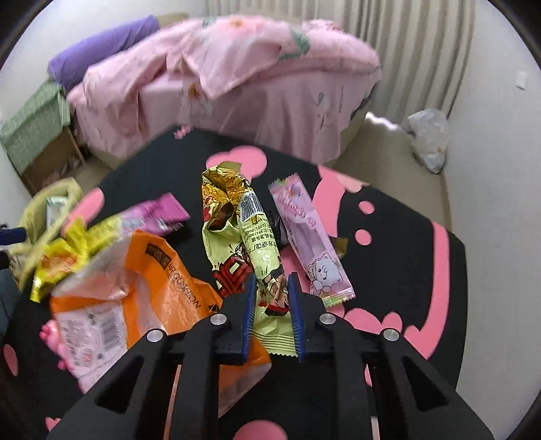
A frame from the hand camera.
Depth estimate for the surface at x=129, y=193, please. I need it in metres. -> Approx. 0.216 metres.
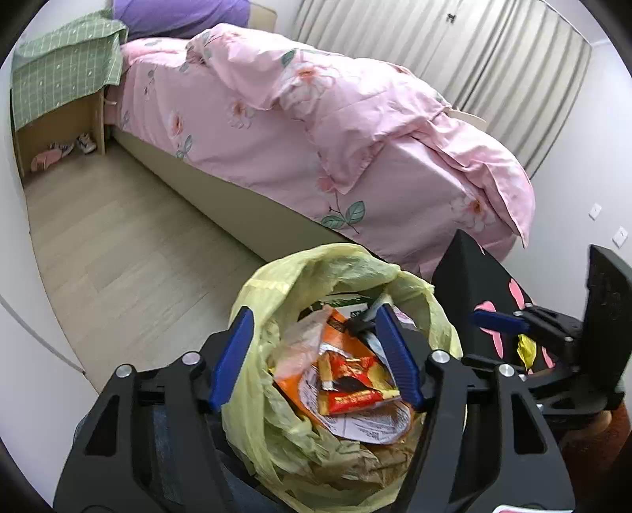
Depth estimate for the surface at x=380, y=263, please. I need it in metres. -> Approx. 0.264 metres.
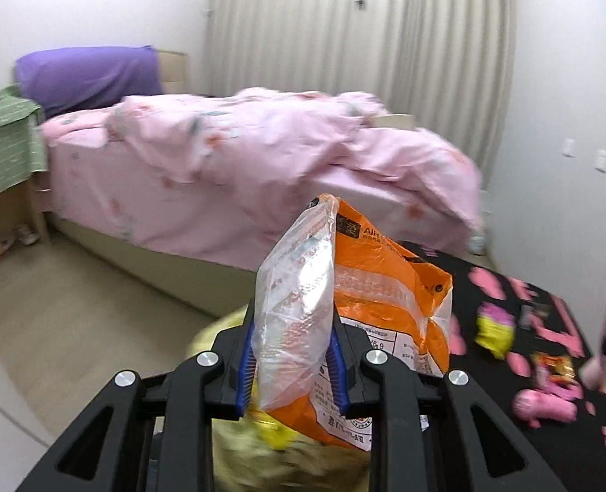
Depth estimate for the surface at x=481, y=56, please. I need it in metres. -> Approx. 1.444 metres.
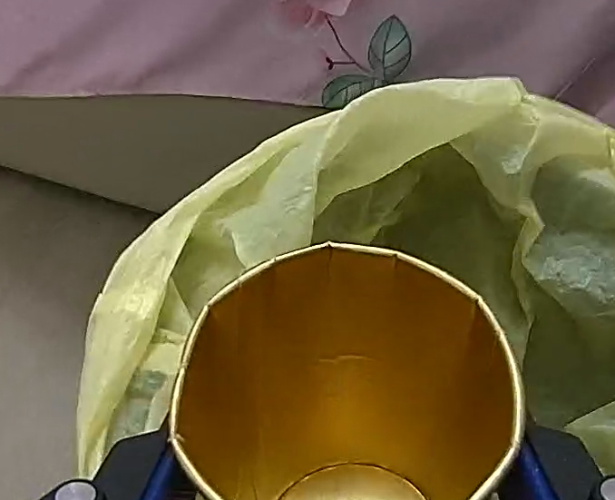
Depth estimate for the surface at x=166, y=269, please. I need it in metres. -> Approx. 0.149 metres.
